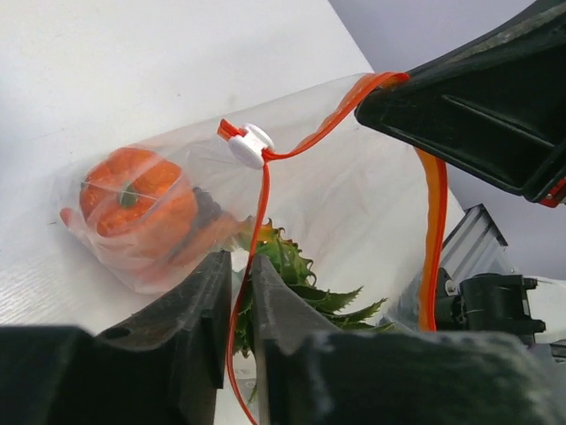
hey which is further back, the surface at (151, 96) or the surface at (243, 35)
That's the surface at (243, 35).
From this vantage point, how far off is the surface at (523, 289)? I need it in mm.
The surface at (523, 289) sits about 439 mm away.
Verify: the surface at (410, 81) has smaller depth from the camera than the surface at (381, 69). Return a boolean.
true
